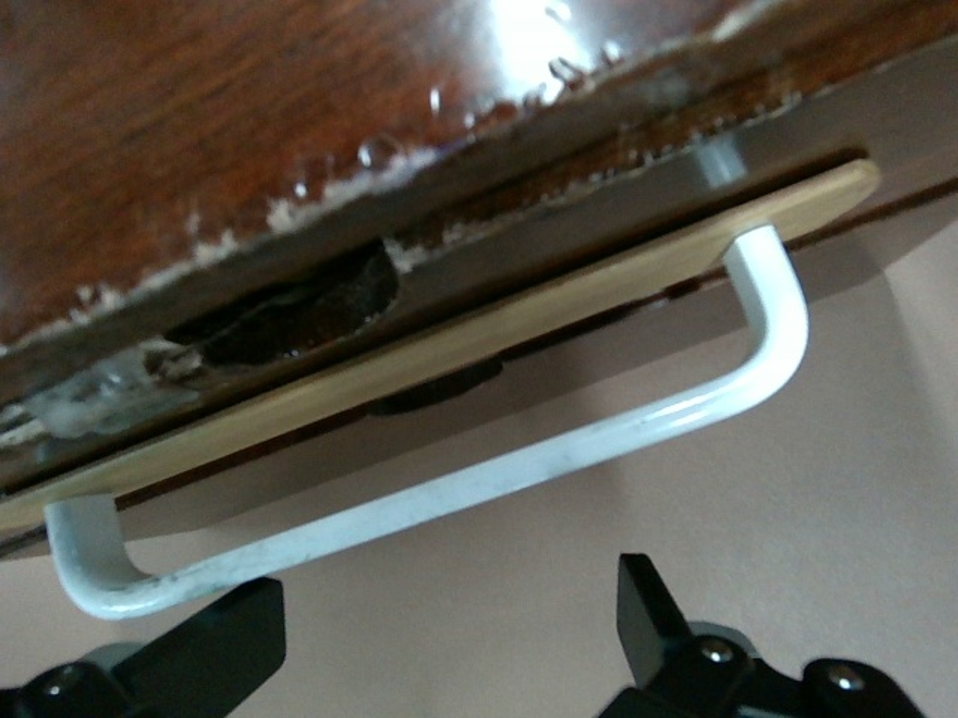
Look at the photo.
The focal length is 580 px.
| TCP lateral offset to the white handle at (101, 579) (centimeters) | 7.4 to the left |
